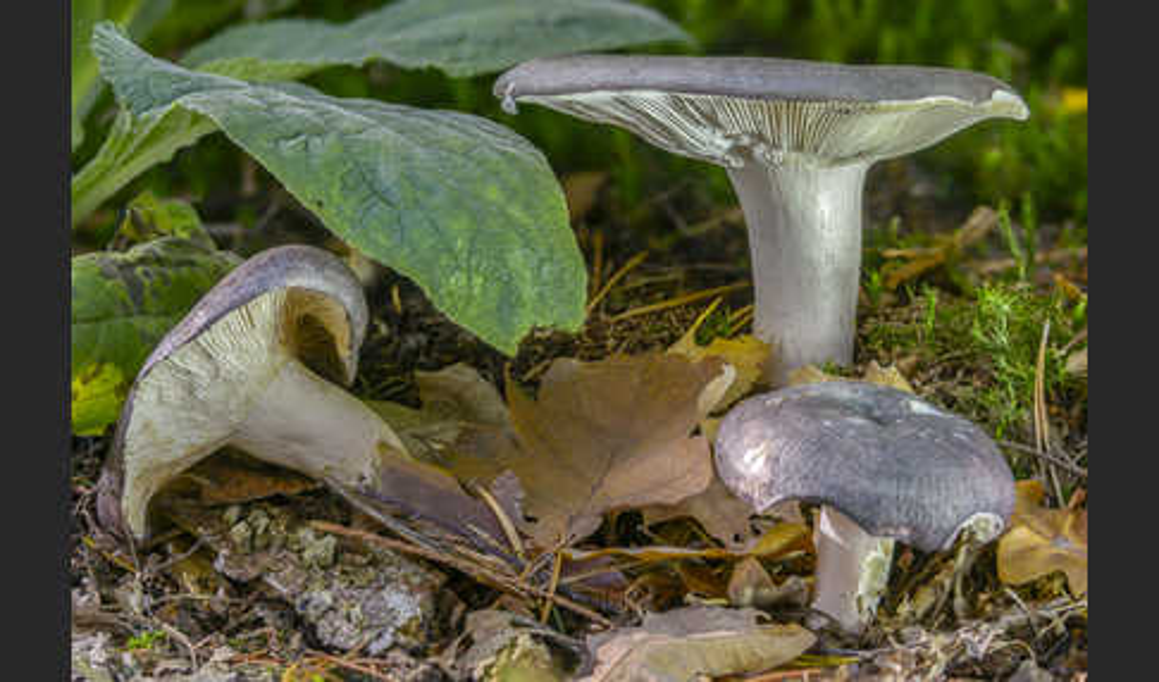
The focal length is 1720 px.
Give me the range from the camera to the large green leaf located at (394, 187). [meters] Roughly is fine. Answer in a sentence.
The estimated depth of the large green leaf located at (394, 187) from the camera is 0.32 m.
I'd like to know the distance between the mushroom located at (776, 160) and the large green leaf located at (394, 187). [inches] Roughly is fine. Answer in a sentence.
The distance of the mushroom located at (776, 160) from the large green leaf located at (394, 187) is about 3 in.
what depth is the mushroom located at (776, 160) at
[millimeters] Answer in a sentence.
The estimated depth of the mushroom located at (776, 160) from the camera is 352 mm.
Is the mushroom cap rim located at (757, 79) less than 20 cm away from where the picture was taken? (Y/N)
N
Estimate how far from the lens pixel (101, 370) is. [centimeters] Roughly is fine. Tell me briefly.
Pixel (101, 370) lies at roughly 36 cm from the camera.
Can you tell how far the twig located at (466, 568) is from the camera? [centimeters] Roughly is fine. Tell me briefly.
The depth of the twig located at (466, 568) is 32 cm.
